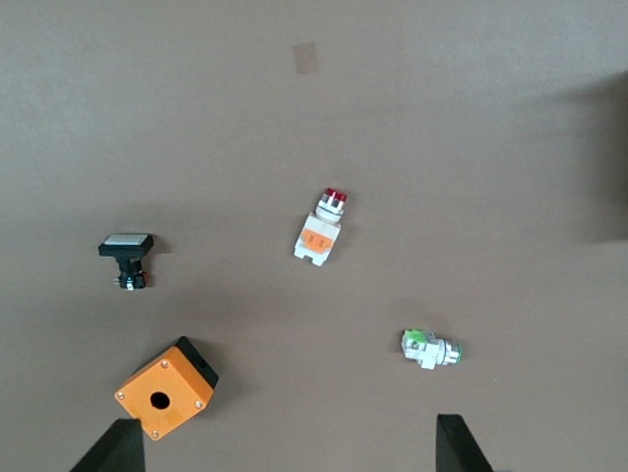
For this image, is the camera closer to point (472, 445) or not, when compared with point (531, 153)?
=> Yes
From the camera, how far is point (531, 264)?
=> 0.557 meters
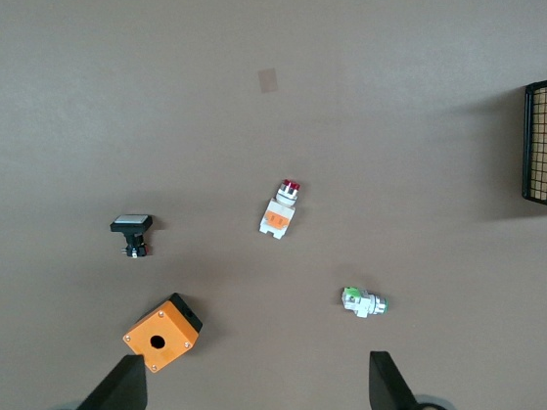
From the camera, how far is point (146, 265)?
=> 0.586 meters
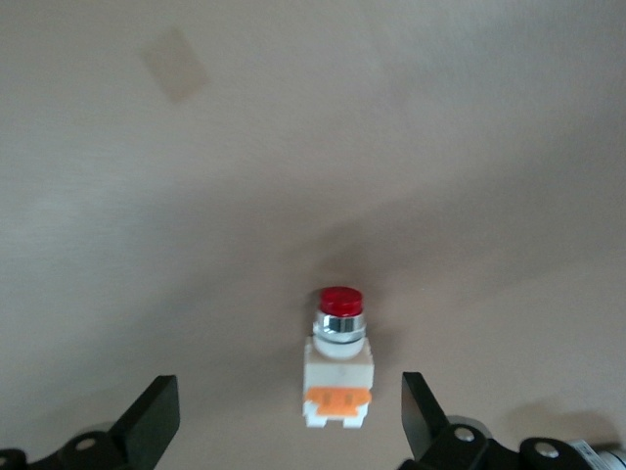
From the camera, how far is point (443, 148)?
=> 0.197 meters
